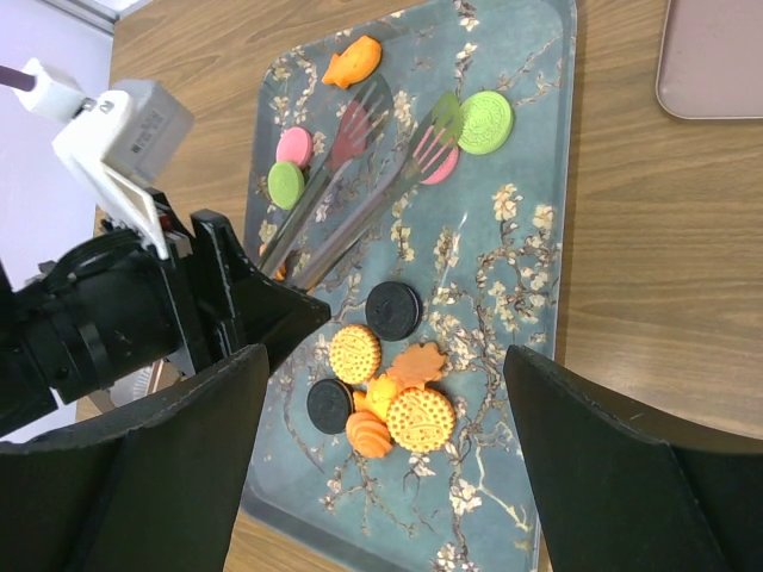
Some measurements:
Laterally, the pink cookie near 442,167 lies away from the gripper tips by four centimetres to the right.
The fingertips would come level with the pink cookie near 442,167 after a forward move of twenty-one centimetres.
